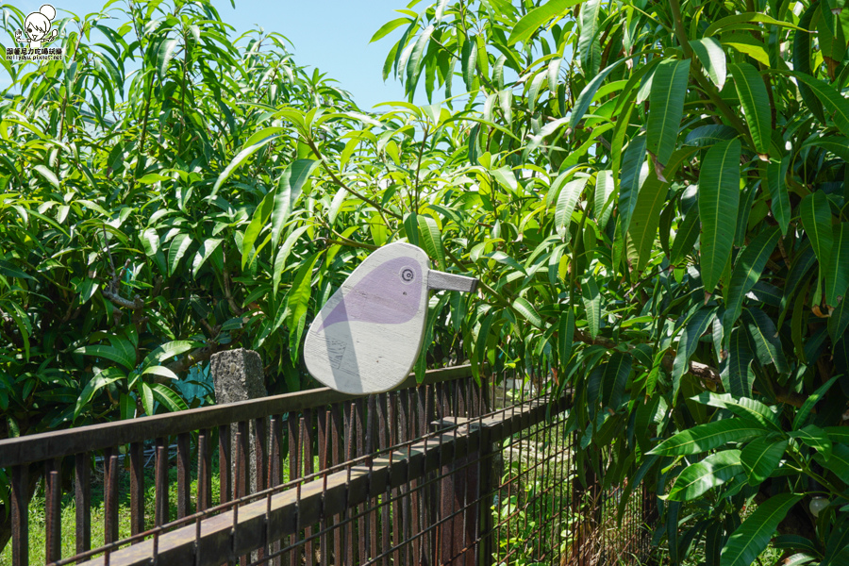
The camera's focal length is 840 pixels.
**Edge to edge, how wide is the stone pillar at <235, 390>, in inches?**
Approximately 6.1 in.

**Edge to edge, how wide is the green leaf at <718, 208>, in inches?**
Approximately 2.8 in.

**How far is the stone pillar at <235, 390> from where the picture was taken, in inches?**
Approximately 100.2 in.

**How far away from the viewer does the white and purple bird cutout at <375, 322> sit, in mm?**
Approximately 1663 mm.

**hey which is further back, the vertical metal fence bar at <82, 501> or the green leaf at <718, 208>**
The vertical metal fence bar.

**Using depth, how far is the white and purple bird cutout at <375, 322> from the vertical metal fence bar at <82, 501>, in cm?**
Approximately 82.5 cm.

